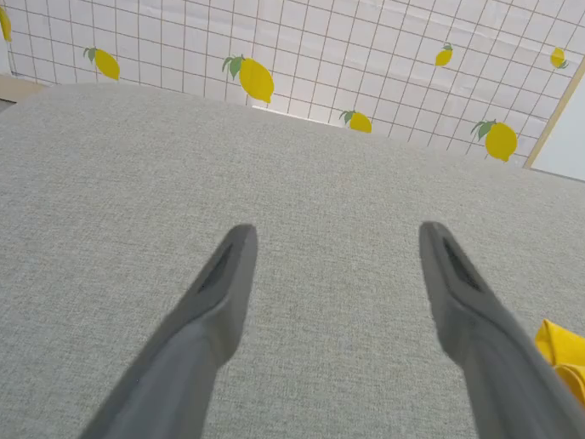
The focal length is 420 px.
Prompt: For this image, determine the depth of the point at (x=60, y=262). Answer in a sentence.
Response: The z-distance from the camera to the point at (x=60, y=262) is 241 millimeters.

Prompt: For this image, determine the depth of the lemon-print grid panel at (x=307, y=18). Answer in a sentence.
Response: The z-distance from the camera to the lemon-print grid panel at (x=307, y=18) is 832 millimeters.

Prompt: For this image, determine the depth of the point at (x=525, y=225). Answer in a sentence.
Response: The z-distance from the camera to the point at (x=525, y=225) is 339 millimeters.

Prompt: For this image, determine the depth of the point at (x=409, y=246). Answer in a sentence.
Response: The z-distance from the camera to the point at (x=409, y=246) is 289 millimeters.

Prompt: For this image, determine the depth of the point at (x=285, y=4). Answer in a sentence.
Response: The z-distance from the camera to the point at (x=285, y=4) is 821 millimeters.

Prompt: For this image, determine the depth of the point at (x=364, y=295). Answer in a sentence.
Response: The z-distance from the camera to the point at (x=364, y=295) is 248 millimeters.

